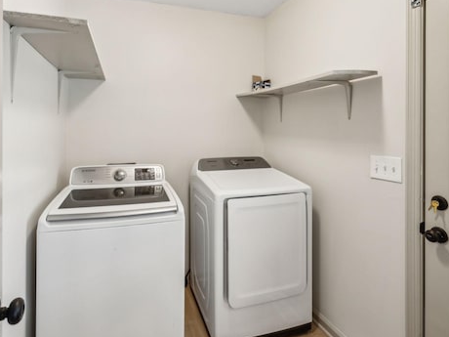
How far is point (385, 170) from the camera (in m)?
1.421
